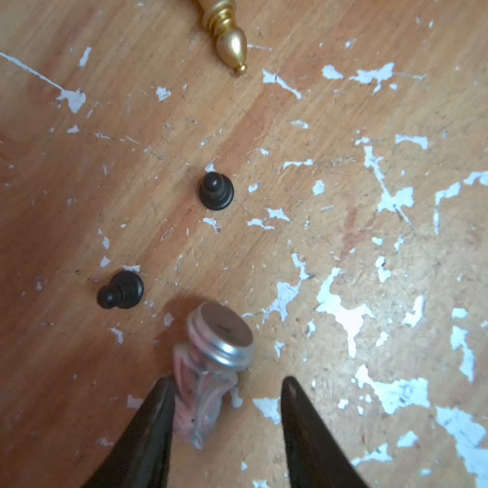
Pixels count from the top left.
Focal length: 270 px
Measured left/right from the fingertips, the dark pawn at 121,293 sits 44 mm left.
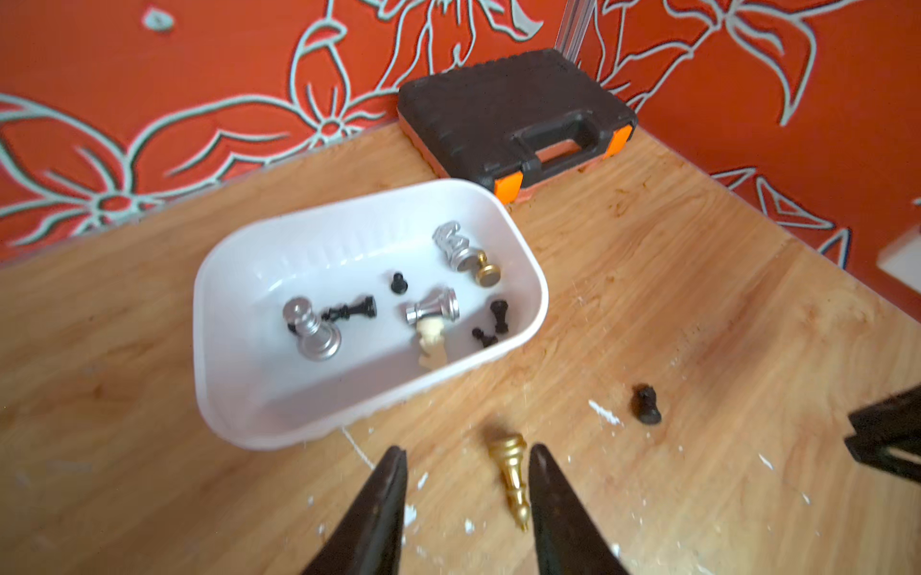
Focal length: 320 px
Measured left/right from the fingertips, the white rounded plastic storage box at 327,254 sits 129 mm left.
